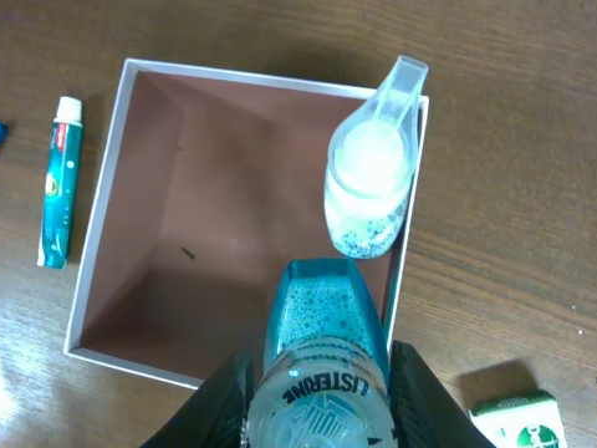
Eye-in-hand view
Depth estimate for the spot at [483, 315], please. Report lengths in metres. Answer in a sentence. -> The spot at [483, 315] sits 0.304m from the camera.
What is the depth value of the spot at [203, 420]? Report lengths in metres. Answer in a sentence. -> From where the picture was taken, the spot at [203, 420] is about 0.063m away.
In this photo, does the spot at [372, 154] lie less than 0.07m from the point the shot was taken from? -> Nope
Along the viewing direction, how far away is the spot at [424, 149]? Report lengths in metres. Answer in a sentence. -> Looking through the camera, the spot at [424, 149] is about 0.320m away.
